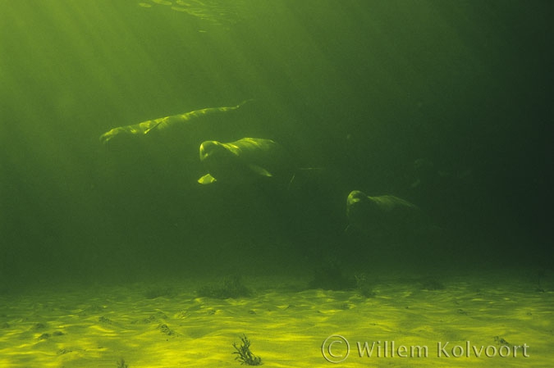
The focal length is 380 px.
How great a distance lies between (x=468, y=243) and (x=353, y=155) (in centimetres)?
719

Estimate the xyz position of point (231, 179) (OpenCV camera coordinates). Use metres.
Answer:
(-1.23, -0.13, 10.31)

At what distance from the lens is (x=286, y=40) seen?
1659 cm

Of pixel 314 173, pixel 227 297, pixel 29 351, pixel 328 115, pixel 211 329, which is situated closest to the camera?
pixel 29 351

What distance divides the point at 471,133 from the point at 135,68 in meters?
16.2

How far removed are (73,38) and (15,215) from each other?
9.10 meters

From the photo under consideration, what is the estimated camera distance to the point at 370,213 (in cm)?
1052

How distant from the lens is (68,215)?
1662 cm

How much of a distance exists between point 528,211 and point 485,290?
505 inches

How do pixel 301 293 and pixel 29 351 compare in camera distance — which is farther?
pixel 301 293

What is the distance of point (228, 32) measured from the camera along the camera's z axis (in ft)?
57.1

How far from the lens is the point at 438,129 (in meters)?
15.8

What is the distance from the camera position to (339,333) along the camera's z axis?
214 inches

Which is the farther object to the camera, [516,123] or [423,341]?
[516,123]

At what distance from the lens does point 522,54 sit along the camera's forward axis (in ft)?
52.4

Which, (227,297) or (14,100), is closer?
(227,297)

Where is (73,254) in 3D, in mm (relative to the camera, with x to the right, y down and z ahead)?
(-8969, 3110, 16703)

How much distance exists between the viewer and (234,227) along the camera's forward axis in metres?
14.4

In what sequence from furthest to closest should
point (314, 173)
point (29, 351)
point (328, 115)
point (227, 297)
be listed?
point (328, 115), point (314, 173), point (227, 297), point (29, 351)

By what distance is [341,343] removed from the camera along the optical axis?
4.85m

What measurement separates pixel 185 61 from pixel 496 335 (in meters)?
17.3

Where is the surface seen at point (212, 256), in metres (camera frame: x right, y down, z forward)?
(-2.59, 2.93, 15.36)

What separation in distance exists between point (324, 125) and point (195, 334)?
11387mm
